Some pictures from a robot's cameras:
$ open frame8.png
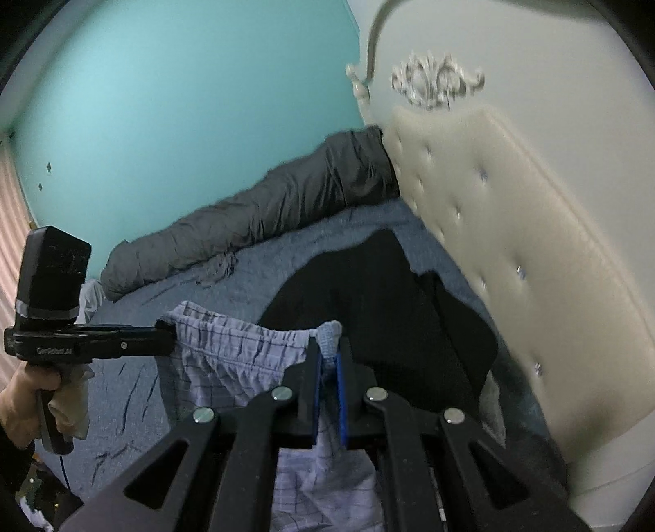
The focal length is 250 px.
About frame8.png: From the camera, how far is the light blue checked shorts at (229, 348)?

15.6 centimetres

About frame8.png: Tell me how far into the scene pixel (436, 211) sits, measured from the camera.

51.6 centimetres

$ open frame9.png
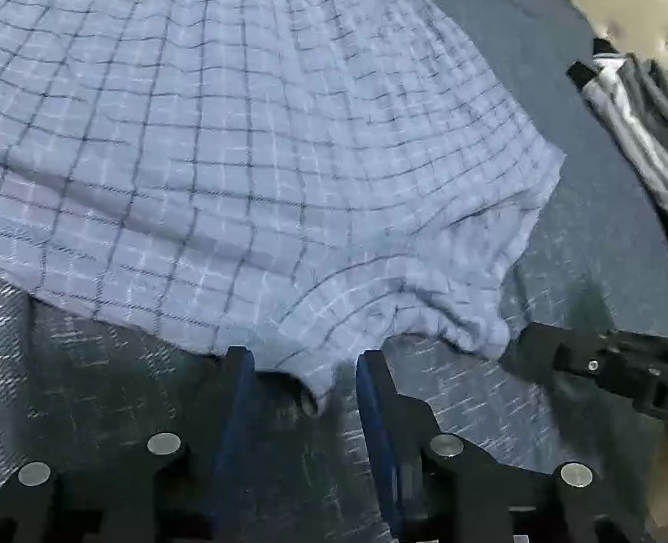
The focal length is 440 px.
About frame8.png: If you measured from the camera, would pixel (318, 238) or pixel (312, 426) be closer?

Pixel (312, 426)

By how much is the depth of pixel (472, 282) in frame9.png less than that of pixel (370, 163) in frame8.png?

52.4 centimetres

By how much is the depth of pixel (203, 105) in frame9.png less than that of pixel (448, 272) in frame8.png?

30.7 centimetres

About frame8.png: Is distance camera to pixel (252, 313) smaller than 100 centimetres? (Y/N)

Y

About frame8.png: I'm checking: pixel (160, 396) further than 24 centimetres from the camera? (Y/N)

Y

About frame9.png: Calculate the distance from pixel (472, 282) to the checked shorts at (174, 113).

16.4 centimetres

